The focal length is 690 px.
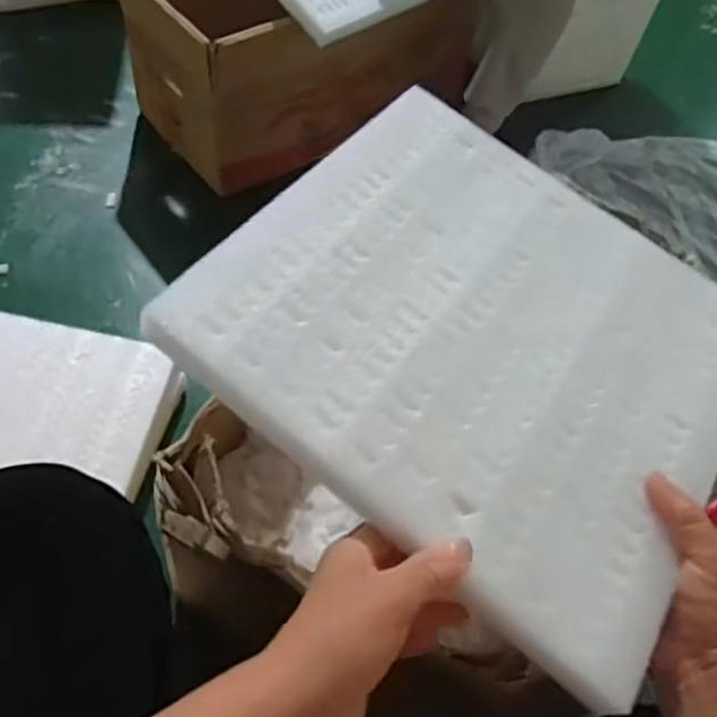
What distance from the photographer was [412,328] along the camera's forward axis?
1.516 ft

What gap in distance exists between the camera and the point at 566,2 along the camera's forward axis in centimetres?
109.8

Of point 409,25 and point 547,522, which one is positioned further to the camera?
point 409,25

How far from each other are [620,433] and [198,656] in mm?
470

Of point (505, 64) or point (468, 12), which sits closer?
point (505, 64)

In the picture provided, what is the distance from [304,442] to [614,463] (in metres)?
0.202

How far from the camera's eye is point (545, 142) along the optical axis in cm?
130.8

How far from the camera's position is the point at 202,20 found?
995 millimetres

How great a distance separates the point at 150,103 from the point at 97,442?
0.702 m

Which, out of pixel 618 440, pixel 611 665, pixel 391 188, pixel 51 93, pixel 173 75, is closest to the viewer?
pixel 611 665

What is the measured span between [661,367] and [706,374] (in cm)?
3.3

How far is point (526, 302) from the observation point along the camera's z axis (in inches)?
19.66

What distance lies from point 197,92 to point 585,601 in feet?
3.112

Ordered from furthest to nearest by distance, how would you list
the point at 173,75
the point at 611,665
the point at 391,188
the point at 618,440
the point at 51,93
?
the point at 51,93
the point at 173,75
the point at 391,188
the point at 618,440
the point at 611,665

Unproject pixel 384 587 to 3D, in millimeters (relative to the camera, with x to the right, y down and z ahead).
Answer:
(12, 114, 357)

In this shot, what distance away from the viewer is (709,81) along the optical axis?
68.70 inches

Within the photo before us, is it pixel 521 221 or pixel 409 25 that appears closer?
pixel 521 221

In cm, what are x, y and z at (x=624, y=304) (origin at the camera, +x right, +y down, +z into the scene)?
(20.0, -4.2, 53.2)

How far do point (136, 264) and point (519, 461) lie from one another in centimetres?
83.7

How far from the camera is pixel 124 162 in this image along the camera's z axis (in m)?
1.226

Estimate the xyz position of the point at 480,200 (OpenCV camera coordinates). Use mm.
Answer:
(95, -125, 541)

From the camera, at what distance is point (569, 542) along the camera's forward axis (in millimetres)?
419

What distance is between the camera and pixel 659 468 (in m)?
0.464
